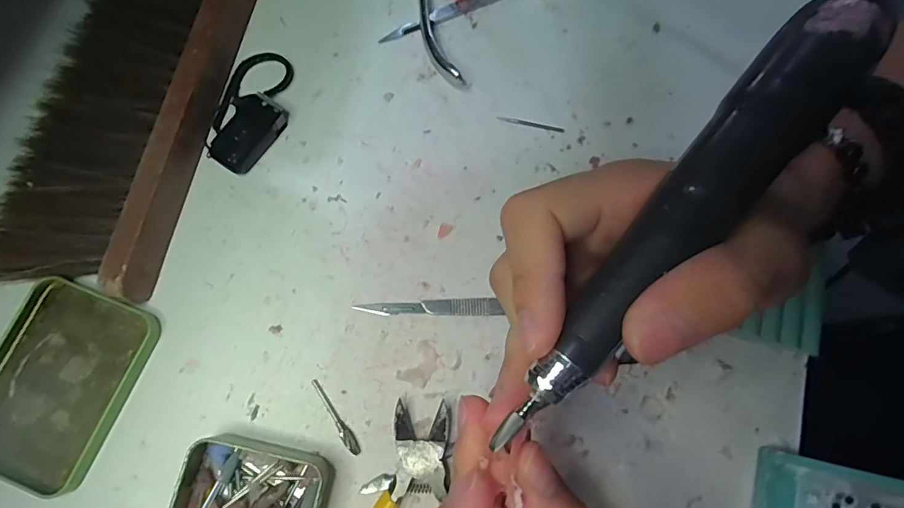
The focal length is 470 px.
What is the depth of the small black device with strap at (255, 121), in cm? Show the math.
Edge pixels: (278, 54), (231, 171)
Physical span ≈ 7.5 cm
Apparent span = √((278 − 231)² + (171 − 54)²) = 126 px
Depth = focal length × physical span / apparent span = 470 × 7.5 / 126 = 28.0 cm
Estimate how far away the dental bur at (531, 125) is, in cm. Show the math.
Edge pixels: (497, 117), (564, 131)
Physical span ≈ 4.2 cm
Apparent span = √((564 − 497)² + (131 − 117)²) = 68 px
Depth = focal length × physical span / apparent span = 470 × 4.2 / 68 = 29.0 cm
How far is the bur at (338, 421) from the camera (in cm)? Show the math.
Edge pixels: (317, 380), (357, 455)
Physical span ≈ 4.4 cm
Apparent span = √((357 − 317)² + (455 − 380)²) = 85 px
Depth = focal length × physical span / apparent span = 470 × 4.4 / 85 = 24.3 cm
